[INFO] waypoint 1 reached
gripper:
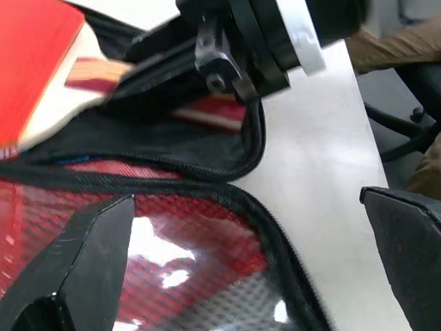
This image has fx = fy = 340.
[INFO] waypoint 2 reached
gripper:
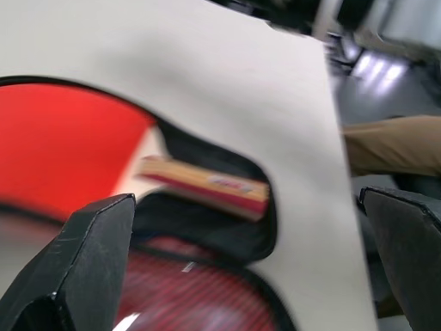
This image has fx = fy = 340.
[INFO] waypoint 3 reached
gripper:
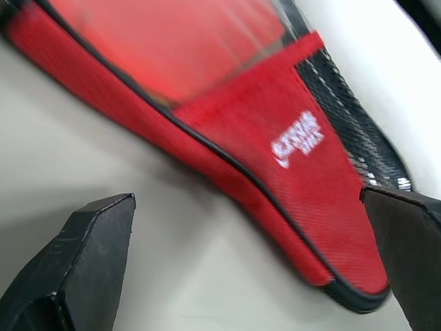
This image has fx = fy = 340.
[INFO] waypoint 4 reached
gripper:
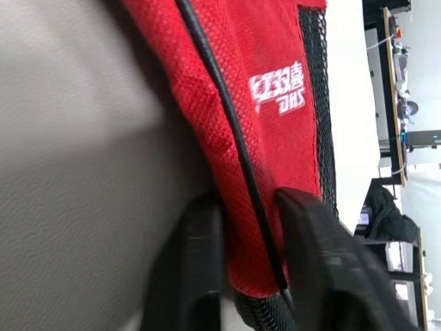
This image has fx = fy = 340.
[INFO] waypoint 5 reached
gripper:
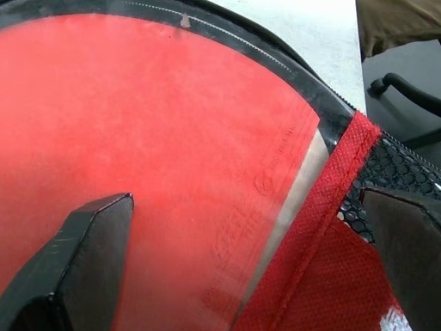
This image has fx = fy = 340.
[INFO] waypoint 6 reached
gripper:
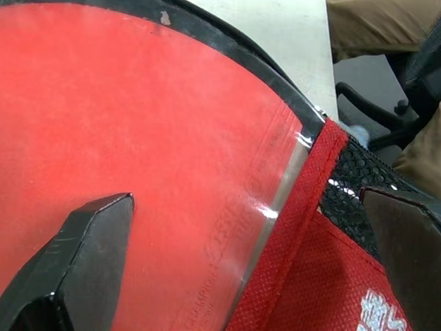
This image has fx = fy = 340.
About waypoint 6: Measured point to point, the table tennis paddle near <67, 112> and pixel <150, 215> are 4.5 centimetres apart.
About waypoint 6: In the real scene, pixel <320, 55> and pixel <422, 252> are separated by 14.7 centimetres, point to point.
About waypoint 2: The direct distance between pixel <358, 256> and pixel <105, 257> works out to 24.1 centimetres.
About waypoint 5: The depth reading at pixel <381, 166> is 12.1 centimetres.
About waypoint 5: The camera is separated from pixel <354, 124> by 12.6 centimetres.
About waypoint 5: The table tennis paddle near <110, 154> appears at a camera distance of 11.6 centimetres.
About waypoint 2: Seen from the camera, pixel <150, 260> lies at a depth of 20.4 centimetres.
